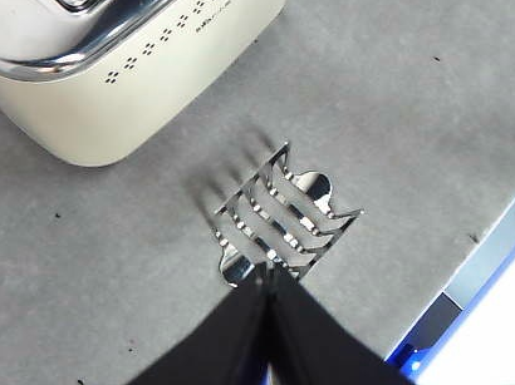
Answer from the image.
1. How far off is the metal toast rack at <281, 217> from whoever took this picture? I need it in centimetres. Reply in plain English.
From the viewpoint of this photo, the metal toast rack at <281, 217> is 45.7 cm away.
